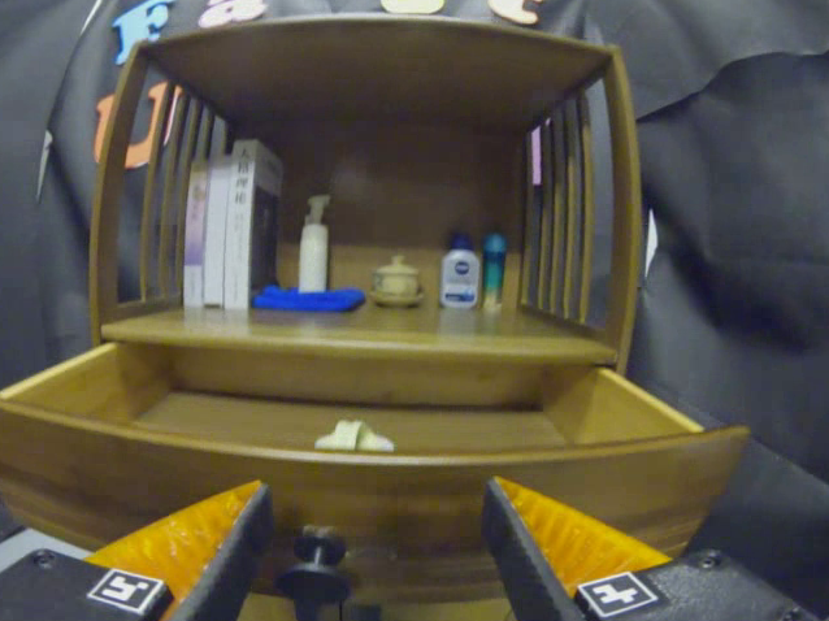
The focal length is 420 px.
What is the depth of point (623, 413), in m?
0.310
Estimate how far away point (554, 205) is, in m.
0.533
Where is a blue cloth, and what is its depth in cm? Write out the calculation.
Pixel: (339, 300)
Opposite edges: (256, 297), (363, 301)
Apparent size = √((363 − 256)² + (301 − 297)²) = 107 px
Physical size ≈ 15.1 cm
Distance = focal length × physical size ÷ apparent size = 420 × 15.1 ÷ 107 = 59.3 cm
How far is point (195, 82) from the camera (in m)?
0.435
